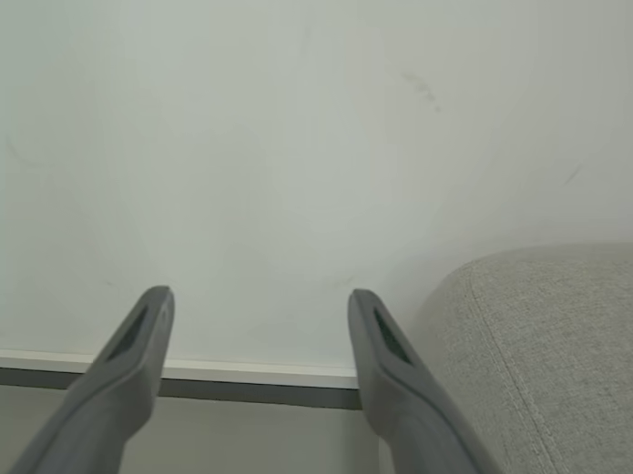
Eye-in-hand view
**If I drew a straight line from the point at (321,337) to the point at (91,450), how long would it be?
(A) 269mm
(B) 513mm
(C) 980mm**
(B)

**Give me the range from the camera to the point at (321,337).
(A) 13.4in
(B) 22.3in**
(B)

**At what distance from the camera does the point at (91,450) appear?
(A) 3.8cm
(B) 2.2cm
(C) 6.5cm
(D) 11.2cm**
(C)

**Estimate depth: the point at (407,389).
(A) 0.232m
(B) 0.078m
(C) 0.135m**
(B)

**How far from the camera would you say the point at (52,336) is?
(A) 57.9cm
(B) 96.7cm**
(A)

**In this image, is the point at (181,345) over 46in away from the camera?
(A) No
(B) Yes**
(A)

